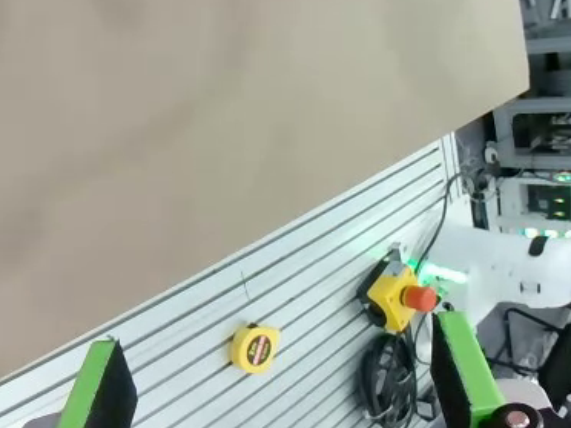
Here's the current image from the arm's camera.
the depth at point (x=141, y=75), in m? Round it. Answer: Approximately 0.40 metres.
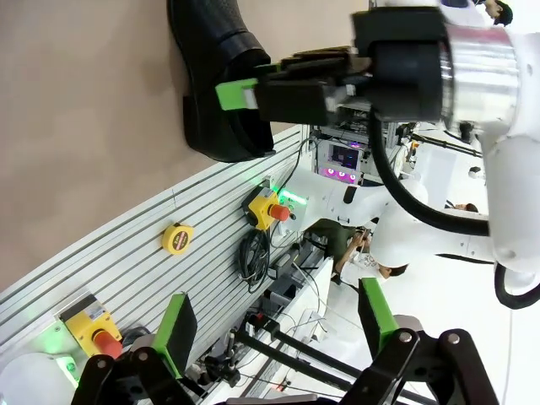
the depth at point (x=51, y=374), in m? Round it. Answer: Approximately 0.33 metres.
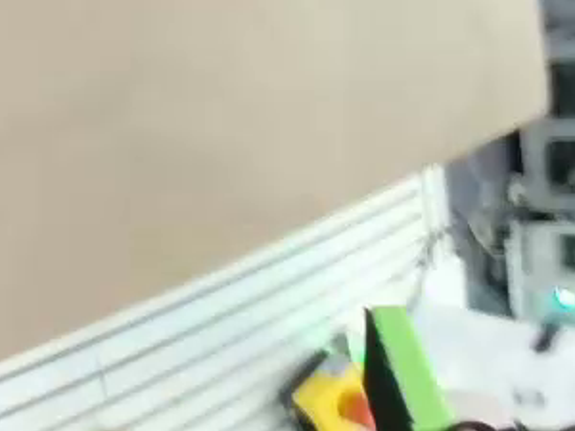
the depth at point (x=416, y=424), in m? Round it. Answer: Approximately 0.11 metres.
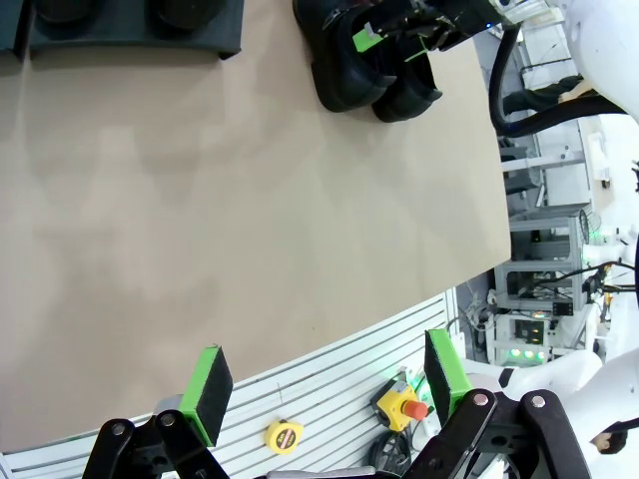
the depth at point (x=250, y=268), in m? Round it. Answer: Approximately 0.40 metres.
